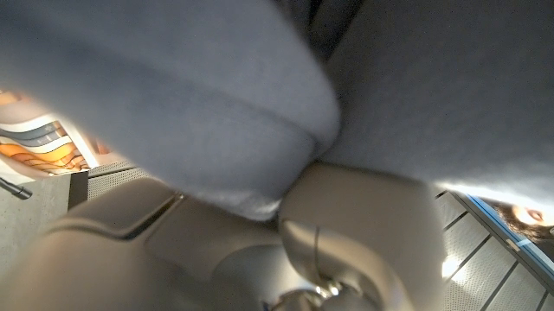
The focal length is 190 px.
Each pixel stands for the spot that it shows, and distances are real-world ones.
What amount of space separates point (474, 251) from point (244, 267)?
2.197m

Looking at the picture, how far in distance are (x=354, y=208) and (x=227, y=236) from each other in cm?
3.9

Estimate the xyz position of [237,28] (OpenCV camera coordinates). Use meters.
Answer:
(-0.008, -0.028, 0.044)

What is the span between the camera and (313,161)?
0.063 meters

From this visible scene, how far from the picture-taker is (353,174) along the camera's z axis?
0.056 meters

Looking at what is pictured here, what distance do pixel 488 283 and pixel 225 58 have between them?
7.029 ft

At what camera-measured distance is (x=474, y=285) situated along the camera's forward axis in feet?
4.285

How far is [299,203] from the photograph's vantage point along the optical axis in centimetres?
5.7

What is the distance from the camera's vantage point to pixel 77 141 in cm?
42.3

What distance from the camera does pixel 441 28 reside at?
42 mm

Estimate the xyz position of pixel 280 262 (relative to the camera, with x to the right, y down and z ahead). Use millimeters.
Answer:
(3, 32, 64)

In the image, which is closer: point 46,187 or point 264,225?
point 264,225

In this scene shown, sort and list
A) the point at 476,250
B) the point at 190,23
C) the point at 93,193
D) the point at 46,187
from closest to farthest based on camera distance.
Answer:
the point at 190,23 → the point at 46,187 → the point at 93,193 → the point at 476,250

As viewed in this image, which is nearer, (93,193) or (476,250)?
(93,193)

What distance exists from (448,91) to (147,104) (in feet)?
0.234

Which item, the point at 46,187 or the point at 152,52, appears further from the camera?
the point at 46,187

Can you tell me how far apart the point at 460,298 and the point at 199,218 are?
187.5cm

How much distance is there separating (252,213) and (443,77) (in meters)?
0.059

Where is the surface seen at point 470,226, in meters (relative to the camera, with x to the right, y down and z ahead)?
(1.671, 0.521, 1.628)

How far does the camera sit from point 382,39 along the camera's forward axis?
0.047 m

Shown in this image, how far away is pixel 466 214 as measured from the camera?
1.707m

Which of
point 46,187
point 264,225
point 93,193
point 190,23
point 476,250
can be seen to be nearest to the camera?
point 190,23

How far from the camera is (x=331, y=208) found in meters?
0.053
